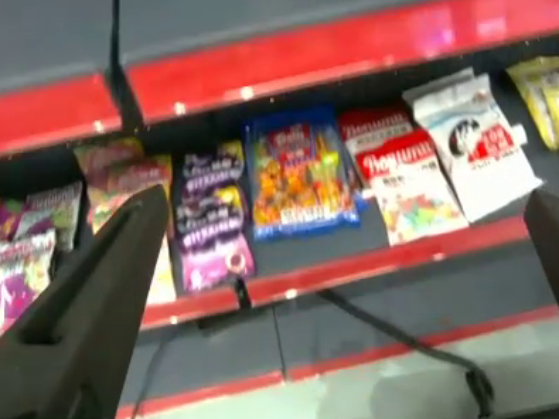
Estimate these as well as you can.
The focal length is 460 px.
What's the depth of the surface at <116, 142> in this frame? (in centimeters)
Around 82.7cm.
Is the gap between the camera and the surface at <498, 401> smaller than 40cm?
No.
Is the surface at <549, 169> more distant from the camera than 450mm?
Yes.
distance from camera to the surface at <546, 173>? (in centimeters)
Around 71.4cm.
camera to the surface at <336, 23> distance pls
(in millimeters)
Around 344mm.
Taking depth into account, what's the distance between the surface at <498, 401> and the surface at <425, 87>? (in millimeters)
Around 737mm.
